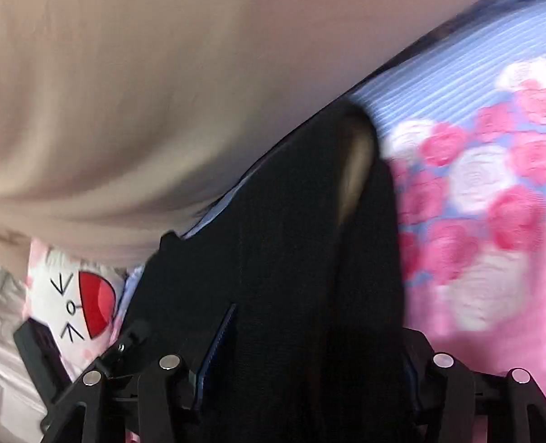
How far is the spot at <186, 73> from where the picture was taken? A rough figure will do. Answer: 17 centimetres
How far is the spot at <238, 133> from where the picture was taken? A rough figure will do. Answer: 24 centimetres
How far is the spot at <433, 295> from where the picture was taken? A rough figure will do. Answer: 11 centimetres
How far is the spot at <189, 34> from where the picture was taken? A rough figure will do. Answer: 14 centimetres
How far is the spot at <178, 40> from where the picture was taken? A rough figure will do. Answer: 14 centimetres
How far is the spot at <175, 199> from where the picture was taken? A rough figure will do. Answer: 33 centimetres
